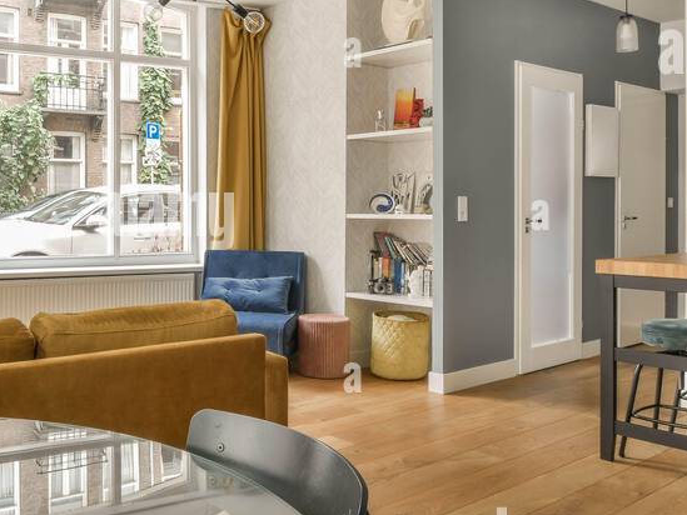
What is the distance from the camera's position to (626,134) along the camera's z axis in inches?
258

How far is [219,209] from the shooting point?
19.2 feet

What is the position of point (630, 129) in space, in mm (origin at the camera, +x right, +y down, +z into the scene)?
(2131, -998, 6586)

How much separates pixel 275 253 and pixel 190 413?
3.30 metres

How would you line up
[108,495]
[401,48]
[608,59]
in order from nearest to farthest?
[108,495]
[401,48]
[608,59]

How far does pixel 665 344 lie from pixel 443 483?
1273mm

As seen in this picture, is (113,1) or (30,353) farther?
(113,1)

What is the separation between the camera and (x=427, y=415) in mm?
4369

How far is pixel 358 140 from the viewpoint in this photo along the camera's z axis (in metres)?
5.60

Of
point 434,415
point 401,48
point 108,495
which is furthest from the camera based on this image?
point 401,48

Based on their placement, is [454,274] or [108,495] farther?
[454,274]

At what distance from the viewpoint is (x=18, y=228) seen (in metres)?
5.09

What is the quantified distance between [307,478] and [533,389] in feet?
13.7

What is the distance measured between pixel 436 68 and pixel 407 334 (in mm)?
1738

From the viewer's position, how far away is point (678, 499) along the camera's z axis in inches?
128

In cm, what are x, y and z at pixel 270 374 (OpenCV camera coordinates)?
(-28, 43, 273)

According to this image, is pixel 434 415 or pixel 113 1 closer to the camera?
pixel 434 415

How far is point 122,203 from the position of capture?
562 cm

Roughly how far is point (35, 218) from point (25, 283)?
1.89 ft

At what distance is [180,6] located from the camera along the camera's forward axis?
5.95 m

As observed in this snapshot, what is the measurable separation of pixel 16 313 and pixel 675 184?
219 inches

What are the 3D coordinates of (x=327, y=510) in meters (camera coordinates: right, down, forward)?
(-0.03, 0.37, 1.10)

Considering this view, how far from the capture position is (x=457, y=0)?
5.03 metres
